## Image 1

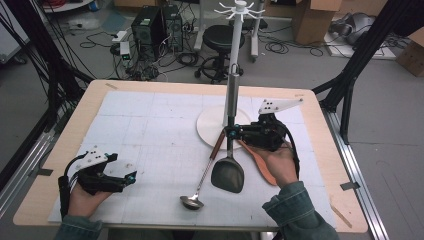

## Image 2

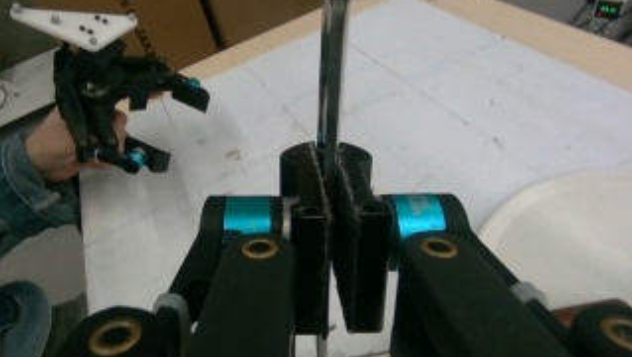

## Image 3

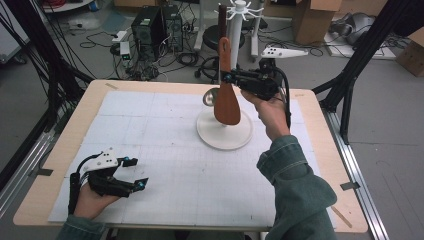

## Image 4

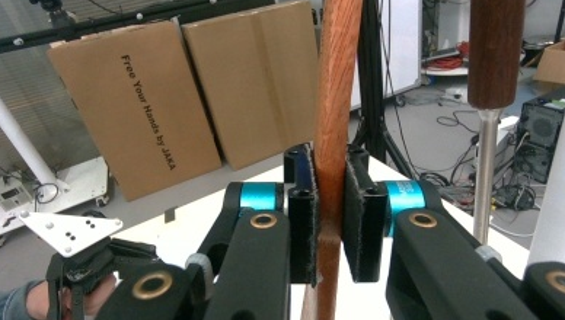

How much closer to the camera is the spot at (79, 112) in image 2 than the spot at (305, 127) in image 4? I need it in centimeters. 185.6 cm
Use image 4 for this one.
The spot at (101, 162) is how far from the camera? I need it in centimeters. 245.3 cm
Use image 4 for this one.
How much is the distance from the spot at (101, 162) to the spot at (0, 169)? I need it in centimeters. 61.1 cm
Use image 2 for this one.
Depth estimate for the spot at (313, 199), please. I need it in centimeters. 8.6 cm
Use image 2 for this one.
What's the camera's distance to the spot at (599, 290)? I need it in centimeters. 27.5 cm
